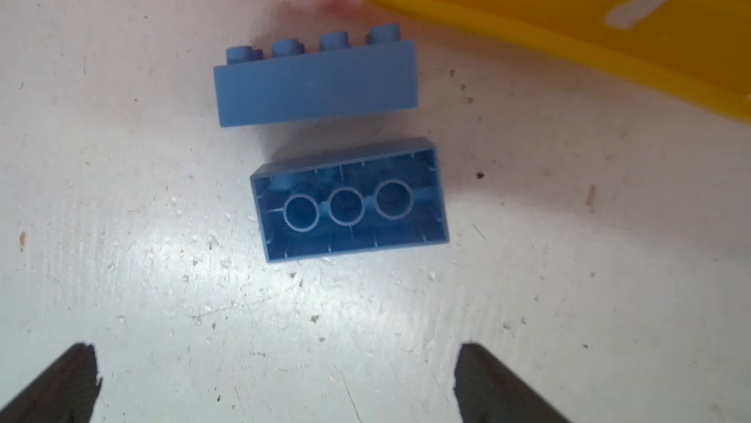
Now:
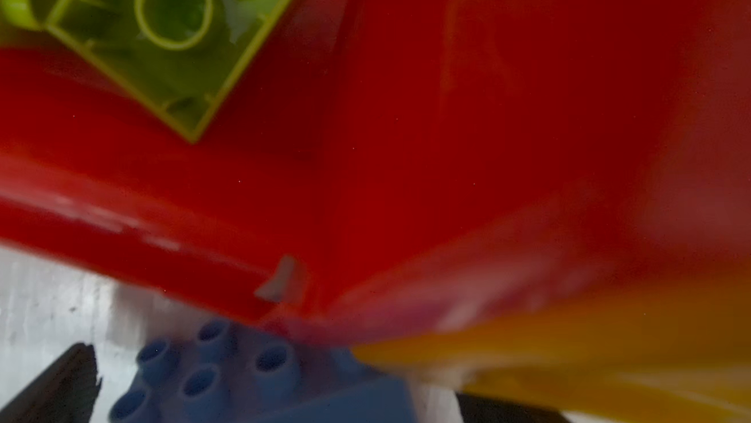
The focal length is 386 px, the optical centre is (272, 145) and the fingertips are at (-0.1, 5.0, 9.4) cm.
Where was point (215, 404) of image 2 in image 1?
[293, 46]
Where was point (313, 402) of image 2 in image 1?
[354, 48]
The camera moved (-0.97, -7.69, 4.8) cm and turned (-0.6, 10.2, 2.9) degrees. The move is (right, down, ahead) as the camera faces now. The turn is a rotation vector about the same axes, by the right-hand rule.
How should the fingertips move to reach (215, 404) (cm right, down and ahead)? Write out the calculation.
In image 1: (293, 46)
Lens distortion: small
Corrected for the turn = (293, 46) rotated by (0.6, -10.2, -2.9) degrees = (219, 42)
Disparity in y = 42 - 404 = -362 px
Pixels from centre = 42 - 145 = -103 px
Depth = (focal length * move down - pixels from centre * move ahead) / disparity = (386 * (-7.69) - (-103) * 4.8) / (-362) = (-2968.34 - (-494.4)) / (-362) = -2473.94 / (-362) = 6.8 cm
Right of the camera ≈ -1.0 cm
Down from the camera ≈ 4.3 cm
From the fingertips = (right, down, depth) - fingertips = (-1.0, 4.3, 6.8) - (-0.1, 5.0, 9.4) = (-0.9, -0.7, -2.6) cm
Would the fingertips close on that exact spot? no
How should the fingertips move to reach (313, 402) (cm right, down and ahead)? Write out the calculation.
In image 1: (354, 48)
Lens distortion: small
Corrected for the turn = (354, 48) rotated by (0.6, -10.2, -2.9) degrees = (279, 43)
Disparity in y = 43 - 402 = -359 px
Pixels from centre = 43 - 145 = -102 px
Depth = (focal length * move down - pixels from centre * move ahead) / disparity = (386 * (-7.69) - (-102) * 4.8) / (-359) = (-2968.34 - (-489.6)) / (-359) = -2478.74 / (-359) = 6.9 cm
Right of the camera ≈ 0.8 cm
Down from the camera ≈ 4.3 cm
From the fingertips = (right, down, depth) - fingertips = (0.8, 4.3, 6.9) - (-0.1, 5.0, 9.4) = (0.9, -0.7, -2.5) cm
Would the fingertips close on that exact spot? maybe
